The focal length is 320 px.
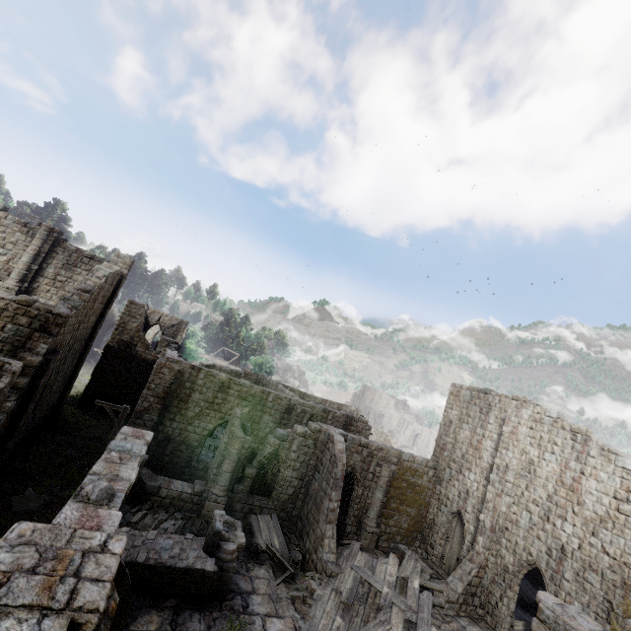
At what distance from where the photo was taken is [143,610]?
33.5 feet

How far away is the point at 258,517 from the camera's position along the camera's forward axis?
1675cm

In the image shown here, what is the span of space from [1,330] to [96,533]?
15703 millimetres

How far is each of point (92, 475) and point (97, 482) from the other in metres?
0.57

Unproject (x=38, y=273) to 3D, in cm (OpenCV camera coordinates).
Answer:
(-1971, -299, 2248)

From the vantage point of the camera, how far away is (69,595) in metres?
3.20

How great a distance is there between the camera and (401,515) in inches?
841

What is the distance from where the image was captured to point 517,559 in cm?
1659

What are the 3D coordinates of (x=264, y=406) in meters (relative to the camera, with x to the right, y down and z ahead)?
(-3.57, 6.42, 22.20)

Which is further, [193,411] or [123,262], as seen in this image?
[123,262]

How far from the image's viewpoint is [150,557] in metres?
11.0

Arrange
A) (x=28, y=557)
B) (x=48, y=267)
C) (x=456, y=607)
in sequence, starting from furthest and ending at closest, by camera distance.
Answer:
(x=48, y=267)
(x=456, y=607)
(x=28, y=557)

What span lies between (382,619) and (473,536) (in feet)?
32.6

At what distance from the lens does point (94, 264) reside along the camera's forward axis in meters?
23.9

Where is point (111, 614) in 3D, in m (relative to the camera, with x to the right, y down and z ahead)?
(-2.45, 3.60, 3.80)

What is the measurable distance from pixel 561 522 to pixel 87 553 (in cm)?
2036

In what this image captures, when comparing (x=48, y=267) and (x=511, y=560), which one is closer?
(x=511, y=560)

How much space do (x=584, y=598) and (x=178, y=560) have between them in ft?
56.6

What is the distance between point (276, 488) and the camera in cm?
1862

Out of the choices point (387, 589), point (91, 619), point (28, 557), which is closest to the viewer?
point (91, 619)

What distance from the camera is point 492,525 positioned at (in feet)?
58.4

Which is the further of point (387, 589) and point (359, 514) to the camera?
point (359, 514)

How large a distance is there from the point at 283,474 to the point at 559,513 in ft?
47.2
